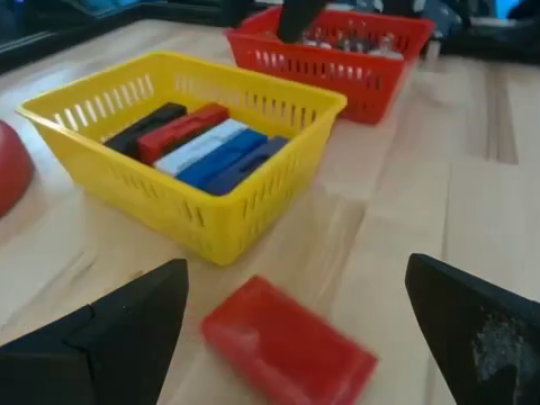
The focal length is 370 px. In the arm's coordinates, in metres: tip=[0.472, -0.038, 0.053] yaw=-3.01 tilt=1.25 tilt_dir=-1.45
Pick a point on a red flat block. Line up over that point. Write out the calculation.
Red flat block: pixel (289, 344)
Spot straight below the gripper: (295, 349)
Gap right in the picture ≈ -0.002 m
Gap up in the picture ≈ 0.001 m
Picture right, in the arm's axes = (cos(yaw), sin(yaw)) = (cos(-3.01), sin(-3.01)) = (-0.991, -0.131)
Picture up, in the arm's axes = (-sin(yaw), cos(yaw)) = (0.131, -0.991)
Move = gap right · picture right + gap up · picture up = -0.002 · (-0.991, -0.131) + 0.001 · (0.131, -0.991) = (0.002, -0.001) m
New position = tip + move = (0.472, -0.038) + (0.002, -0.001) = (0.474, -0.039) m
Distance to move = √(0.002² + (-0.001)²) = 0.002 m
Lined up before the move (within 0.02 m)? 0.002 < 0.02, so yes
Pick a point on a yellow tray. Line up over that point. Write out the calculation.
Yellow tray: pixel (188, 219)
Spot straight below the gripper: (295, 349)
Gap right in the picture ≈ -0.045 m
Gap up in the picture ≈ 0.047 m
Picture right, in the arm's axes = (cos(yaw), sin(yaw)) = (cos(-3.01), sin(-3.01)) = (-0.991, -0.131)
Picture up, in the arm's axes = (-sin(yaw), cos(yaw)) = (0.131, -0.991)
Move = gap right · picture right + gap up · picture up = -0.045 · (-0.991, -0.131) + 0.047 · (0.131, -0.991) = (0.051, -0.041) m
New position = tip + move = (0.472, -0.038) + (0.051, -0.041) = (0.523, -0.079) m
Distance to move = √(0.051² + (-0.041)²) = 0.065 m
Lined up before the move (within 0.02 m)? 0.065 ≥ 0.02, so no
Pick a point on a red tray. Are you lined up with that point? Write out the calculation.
Red tray: pixel (358, 91)
Spot straight below the gripper: (295, 349)
Gap right in the picture ≈ 0.059 m
Gap up in the picture ≈ 0.199 m
Picture right, in the arm's axes = (cos(yaw), sin(yaw)) = (cos(-3.01), sin(-3.01)) = (-0.991, -0.131)
Picture up, in the arm's axes = (-sin(yaw), cos(yaw)) = (0.131, -0.991)
Move = gap right · picture right + gap up · picture up = 0.059 · (-0.991, -0.131) + 0.199 · (0.131, -0.991) = (-0.032, -0.205) m
New position = tip + move = (0.472, -0.038) + (-0.032, -0.205) = (0.440, -0.243) m
Distance to move = √((-0.032)² + (-0.205)²) = 0.207 m
Lined up (within 0.02 m)? 0.207 ≥ 0.02, so no
